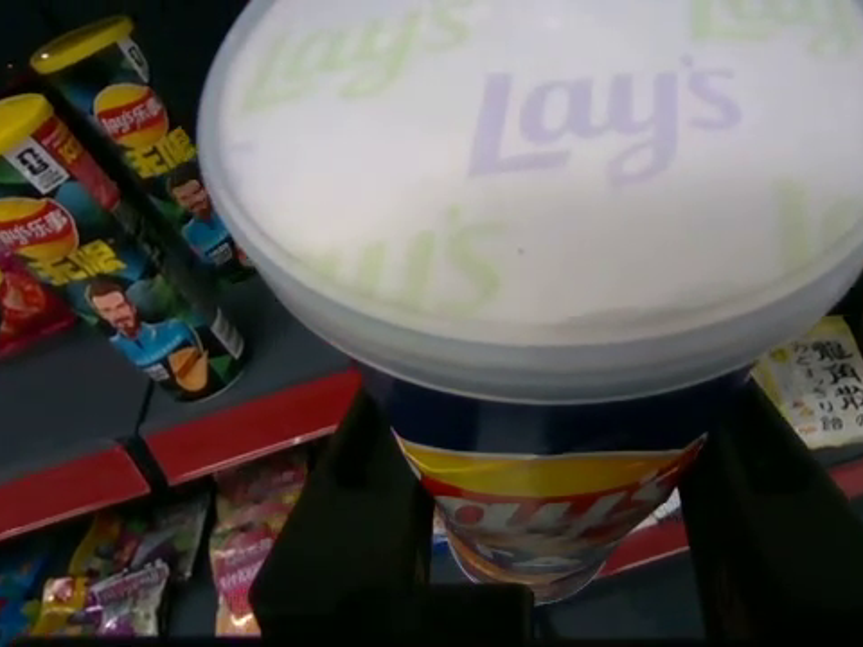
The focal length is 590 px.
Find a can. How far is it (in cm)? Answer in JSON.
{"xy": [11, 164], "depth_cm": 29.0}
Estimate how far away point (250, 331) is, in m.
0.46
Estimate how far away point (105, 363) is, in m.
0.49
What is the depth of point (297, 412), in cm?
40.6
